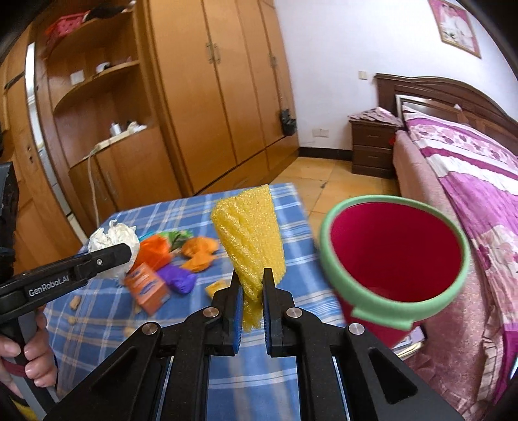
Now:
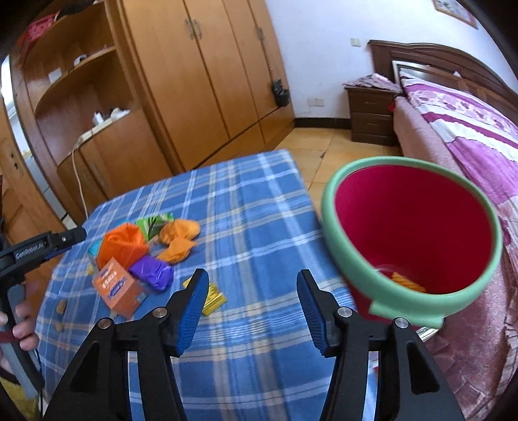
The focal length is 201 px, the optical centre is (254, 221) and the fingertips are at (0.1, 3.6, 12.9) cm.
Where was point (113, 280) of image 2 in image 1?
[144, 281]
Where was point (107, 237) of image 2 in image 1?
[142, 244]
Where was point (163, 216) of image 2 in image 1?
[183, 232]
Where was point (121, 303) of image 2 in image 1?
[149, 301]
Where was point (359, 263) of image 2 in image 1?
[344, 278]
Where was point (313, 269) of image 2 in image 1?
[310, 283]
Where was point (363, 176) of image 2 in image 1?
[357, 211]
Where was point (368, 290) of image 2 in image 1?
[351, 299]
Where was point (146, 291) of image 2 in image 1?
[170, 293]
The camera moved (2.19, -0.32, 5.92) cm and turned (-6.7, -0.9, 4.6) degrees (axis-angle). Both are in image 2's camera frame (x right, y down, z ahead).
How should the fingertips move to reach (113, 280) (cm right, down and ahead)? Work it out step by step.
Match in image 1: (144, 281)
Lens distortion: too large to triangulate
Estimated depth ≈ 17.2 cm
Right of the camera ≈ -15.3 cm
Down from the camera ≈ 6.4 cm
From the fingertips = (right, down, depth) - fingertips = (-15.3, 6.4, 17.2) - (0.1, 3.6, 12.9) = (-15.4, 2.8, 4.3) cm
Would closing now pinch that exact spot? no
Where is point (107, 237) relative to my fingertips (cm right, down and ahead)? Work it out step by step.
Match in image 1: (142, 244)
Lens distortion: too large to triangulate
Estimated depth ≈ 18.0 cm
Right of the camera ≈ -16.5 cm
Down from the camera ≈ 1.8 cm
From the fingertips = (right, down, depth) - fingertips = (-16.5, 1.8, 18.0) - (0.1, 3.6, 12.9) = (-16.6, -1.8, 5.1) cm
Would closing now pinch that exact spot? no
